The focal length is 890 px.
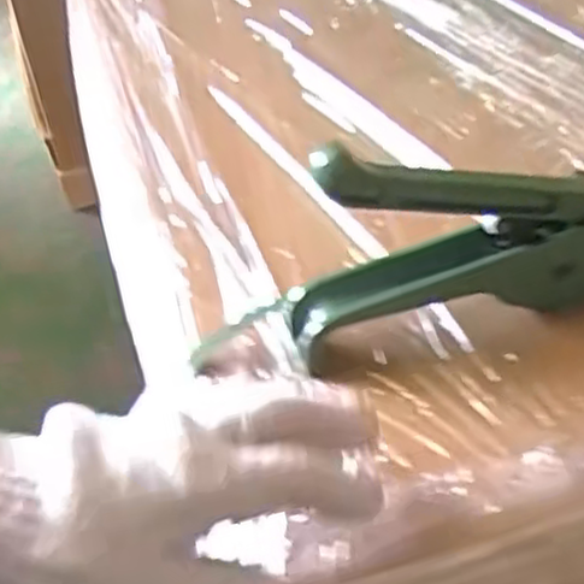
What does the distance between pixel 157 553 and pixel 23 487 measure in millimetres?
53

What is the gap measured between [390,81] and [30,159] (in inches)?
67.88

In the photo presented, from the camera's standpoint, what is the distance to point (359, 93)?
74.8 cm

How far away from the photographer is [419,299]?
1.597ft

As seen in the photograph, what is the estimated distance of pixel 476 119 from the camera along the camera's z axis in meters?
0.686

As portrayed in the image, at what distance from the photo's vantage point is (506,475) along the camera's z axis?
16.90 inches

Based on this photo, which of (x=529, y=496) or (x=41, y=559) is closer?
(x=41, y=559)

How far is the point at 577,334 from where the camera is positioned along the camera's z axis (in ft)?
1.677

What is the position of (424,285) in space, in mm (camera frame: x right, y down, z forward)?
(73, -3, 489)

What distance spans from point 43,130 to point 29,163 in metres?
0.218

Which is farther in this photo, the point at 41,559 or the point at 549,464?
the point at 549,464

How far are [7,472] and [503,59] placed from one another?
58.9cm

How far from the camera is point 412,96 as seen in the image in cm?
74.3

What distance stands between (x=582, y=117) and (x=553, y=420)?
0.332m

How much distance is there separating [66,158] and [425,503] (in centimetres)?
186.6

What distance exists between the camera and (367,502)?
0.365 m

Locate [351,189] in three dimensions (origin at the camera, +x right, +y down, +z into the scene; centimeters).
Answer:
(3.0, -5.1, 44.6)

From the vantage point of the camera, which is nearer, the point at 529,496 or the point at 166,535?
the point at 166,535

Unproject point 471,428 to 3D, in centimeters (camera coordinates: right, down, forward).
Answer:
(9.2, 7.0, 45.5)

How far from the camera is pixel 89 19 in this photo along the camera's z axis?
857 millimetres

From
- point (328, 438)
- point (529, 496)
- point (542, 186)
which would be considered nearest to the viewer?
point (328, 438)

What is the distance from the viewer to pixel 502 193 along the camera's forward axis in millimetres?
473

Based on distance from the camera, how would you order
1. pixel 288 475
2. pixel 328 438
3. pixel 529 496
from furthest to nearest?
pixel 529 496
pixel 328 438
pixel 288 475
